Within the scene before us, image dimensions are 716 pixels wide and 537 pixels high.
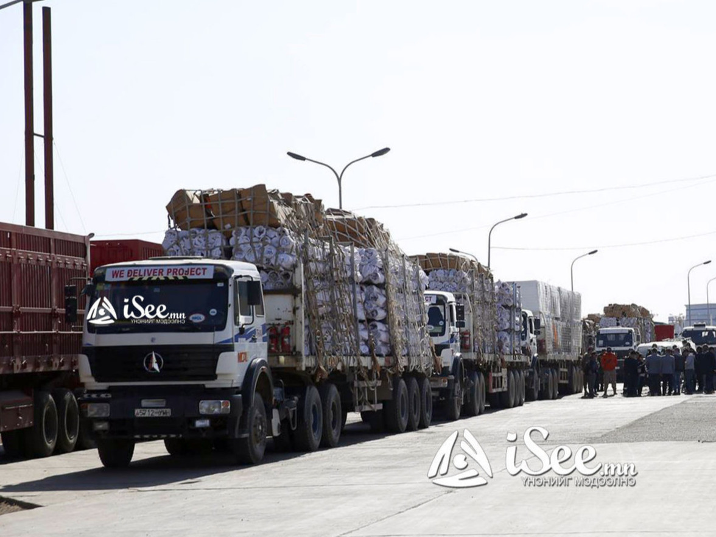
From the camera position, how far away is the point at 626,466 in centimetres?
1600

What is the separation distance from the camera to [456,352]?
101 feet

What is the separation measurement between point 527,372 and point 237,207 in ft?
74.3

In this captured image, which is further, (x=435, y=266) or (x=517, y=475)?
(x=435, y=266)

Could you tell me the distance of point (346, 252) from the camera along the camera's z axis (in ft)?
75.9

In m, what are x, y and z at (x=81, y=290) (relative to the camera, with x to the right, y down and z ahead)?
(-4.68, 0.38, 23.12)

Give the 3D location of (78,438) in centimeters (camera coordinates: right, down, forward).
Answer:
(-467, 284, 2284)

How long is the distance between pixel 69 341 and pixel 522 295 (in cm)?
2428

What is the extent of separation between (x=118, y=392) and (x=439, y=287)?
16.7m

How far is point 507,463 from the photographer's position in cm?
1717

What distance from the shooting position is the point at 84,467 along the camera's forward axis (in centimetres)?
1959

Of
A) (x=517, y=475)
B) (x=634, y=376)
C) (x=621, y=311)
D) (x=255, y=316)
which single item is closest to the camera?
(x=517, y=475)

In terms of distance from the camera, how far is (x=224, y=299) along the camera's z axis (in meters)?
18.0

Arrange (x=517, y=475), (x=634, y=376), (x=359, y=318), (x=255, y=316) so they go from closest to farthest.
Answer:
(x=517, y=475), (x=255, y=316), (x=359, y=318), (x=634, y=376)

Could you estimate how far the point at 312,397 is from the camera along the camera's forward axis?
827 inches

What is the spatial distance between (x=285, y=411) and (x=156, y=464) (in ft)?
6.67

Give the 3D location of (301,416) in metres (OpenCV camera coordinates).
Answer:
(-0.85, 2.24, 20.69)

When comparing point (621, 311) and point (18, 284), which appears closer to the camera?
point (18, 284)

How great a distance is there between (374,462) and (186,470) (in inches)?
101

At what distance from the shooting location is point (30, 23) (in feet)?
98.5

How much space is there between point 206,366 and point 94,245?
930cm

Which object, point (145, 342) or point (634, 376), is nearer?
point (145, 342)

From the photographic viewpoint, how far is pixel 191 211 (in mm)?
21219
